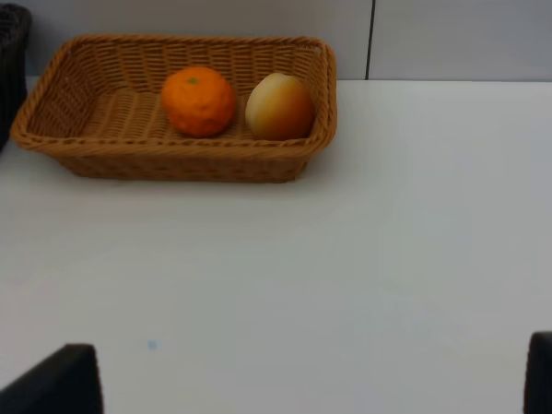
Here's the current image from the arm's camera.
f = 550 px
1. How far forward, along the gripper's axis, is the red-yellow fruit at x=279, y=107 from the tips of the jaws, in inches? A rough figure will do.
17
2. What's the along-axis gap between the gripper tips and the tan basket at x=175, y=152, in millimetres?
383
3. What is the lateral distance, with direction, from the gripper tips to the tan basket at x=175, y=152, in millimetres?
left by 108
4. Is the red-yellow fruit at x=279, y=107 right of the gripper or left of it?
left
